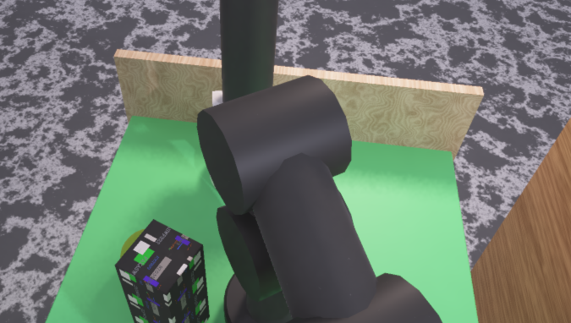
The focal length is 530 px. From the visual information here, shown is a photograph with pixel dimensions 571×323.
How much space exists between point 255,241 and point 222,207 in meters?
0.058

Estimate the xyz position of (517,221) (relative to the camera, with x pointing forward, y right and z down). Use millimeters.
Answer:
(1064, 452, 118)

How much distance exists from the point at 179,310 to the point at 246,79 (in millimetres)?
297

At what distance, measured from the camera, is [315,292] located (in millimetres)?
440

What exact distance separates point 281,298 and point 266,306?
0.111ft

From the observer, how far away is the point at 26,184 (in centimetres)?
162.0

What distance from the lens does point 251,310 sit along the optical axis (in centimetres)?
68.2

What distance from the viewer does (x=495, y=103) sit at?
6.592ft

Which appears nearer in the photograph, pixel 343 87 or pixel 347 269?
pixel 347 269

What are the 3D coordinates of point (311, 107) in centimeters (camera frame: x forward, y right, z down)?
(49.3, 2.4, -5.0)

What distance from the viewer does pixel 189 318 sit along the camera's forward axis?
648 mm

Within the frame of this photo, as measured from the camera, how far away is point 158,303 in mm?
576

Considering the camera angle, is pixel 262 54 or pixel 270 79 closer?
pixel 262 54

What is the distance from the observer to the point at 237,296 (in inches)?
28.02

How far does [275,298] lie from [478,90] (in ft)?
1.597

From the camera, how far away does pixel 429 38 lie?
7.404ft
